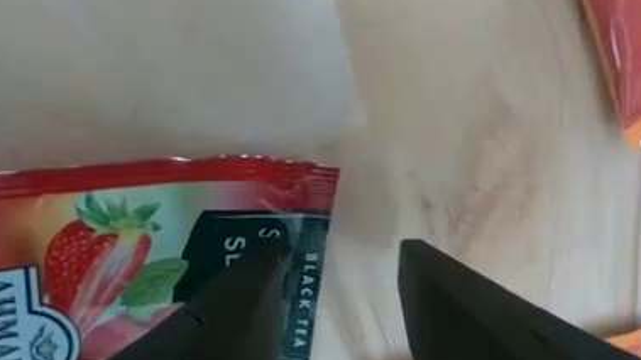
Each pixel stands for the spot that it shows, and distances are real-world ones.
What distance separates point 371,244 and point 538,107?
0.134ft

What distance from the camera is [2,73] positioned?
79mm

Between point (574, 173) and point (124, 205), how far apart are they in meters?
0.088

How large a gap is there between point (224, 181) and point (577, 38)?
0.068 metres

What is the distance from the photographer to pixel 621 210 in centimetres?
12.3

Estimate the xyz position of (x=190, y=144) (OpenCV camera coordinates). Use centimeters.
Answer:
(-2.2, -0.6, 9.2)

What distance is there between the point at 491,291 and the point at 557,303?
5.7 cm

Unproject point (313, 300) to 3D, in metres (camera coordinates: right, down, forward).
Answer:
(-0.002, 0.024, 0.112)

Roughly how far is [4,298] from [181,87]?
46 millimetres

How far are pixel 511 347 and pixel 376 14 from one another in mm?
54

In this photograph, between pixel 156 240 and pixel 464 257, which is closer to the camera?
pixel 156 240

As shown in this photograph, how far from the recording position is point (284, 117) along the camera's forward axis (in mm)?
93

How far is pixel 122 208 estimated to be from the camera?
92 mm

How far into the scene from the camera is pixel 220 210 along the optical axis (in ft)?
0.318

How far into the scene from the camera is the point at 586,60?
103 mm

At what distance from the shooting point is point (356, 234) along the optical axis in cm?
10.8

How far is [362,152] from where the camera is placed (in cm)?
10.0

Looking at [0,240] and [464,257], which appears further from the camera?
[464,257]

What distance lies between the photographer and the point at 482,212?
11.3cm

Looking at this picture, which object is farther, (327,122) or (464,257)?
(464,257)

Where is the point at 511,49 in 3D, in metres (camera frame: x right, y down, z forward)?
(0.034, -0.023, 0.098)
